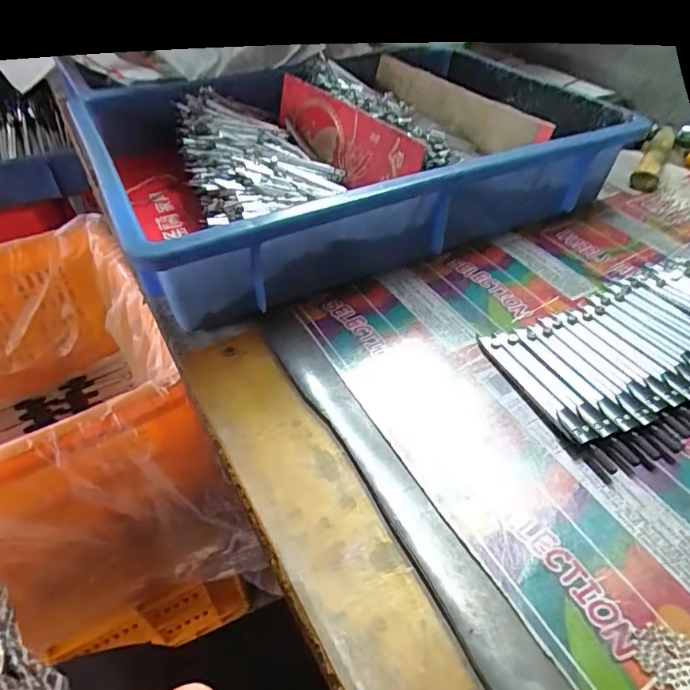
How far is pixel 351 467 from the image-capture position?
0.844 ft

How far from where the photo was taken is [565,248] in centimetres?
40.7

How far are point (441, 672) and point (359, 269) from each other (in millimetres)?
256

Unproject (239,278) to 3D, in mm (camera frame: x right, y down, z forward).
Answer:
(-67, -42, 307)

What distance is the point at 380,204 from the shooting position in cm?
31.8

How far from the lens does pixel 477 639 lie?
198 mm

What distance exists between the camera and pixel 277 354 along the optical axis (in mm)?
317

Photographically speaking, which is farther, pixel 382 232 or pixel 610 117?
pixel 610 117

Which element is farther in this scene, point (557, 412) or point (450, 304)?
point (450, 304)

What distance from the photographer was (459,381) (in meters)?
0.302

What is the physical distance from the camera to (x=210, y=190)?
0.399 meters

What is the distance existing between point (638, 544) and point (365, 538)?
5.11 inches

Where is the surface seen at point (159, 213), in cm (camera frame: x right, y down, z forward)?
(-16.4, -11.6, 43.0)

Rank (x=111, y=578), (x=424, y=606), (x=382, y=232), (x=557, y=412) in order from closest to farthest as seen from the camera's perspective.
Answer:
(x=424, y=606) < (x=557, y=412) < (x=382, y=232) < (x=111, y=578)

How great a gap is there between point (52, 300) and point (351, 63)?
50.7 centimetres

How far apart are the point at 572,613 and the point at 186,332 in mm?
266

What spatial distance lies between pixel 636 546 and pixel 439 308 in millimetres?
186

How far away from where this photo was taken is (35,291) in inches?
25.80

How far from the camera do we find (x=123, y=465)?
47.5 centimetres

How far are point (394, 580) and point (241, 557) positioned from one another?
0.415 m

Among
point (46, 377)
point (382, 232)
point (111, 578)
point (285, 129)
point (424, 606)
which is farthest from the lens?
point (46, 377)

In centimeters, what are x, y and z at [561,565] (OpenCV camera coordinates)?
(9.9, 10.1, 22.3)

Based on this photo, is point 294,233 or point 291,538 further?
point 294,233
